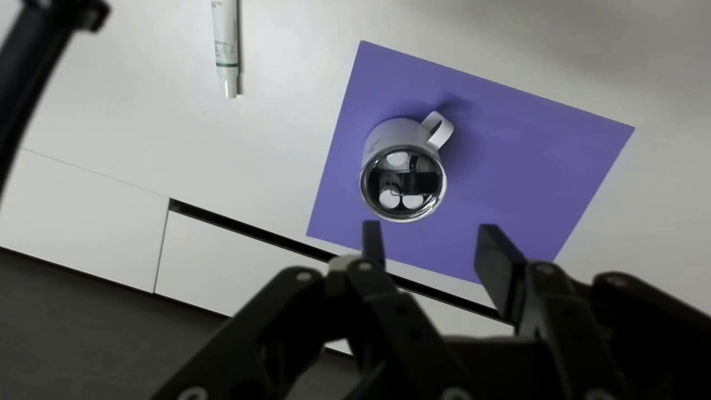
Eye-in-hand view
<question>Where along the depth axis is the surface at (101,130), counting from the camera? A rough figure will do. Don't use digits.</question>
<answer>Fifty centimetres</answer>
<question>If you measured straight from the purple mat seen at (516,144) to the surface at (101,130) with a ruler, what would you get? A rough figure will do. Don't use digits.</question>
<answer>Fifty centimetres</answer>
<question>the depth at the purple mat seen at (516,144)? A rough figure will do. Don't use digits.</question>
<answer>Forty-eight centimetres</answer>
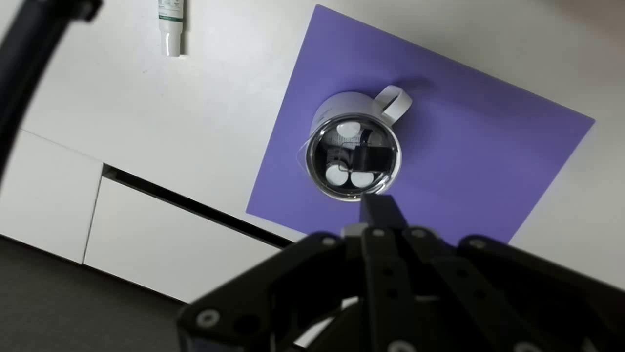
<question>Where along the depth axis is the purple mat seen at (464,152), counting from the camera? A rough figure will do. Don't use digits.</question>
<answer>Forty-one centimetres</answer>
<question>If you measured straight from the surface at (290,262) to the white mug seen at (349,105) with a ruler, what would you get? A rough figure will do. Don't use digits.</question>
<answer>Twenty-four centimetres</answer>
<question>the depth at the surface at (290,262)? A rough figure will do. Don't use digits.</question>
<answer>Eleven centimetres</answer>
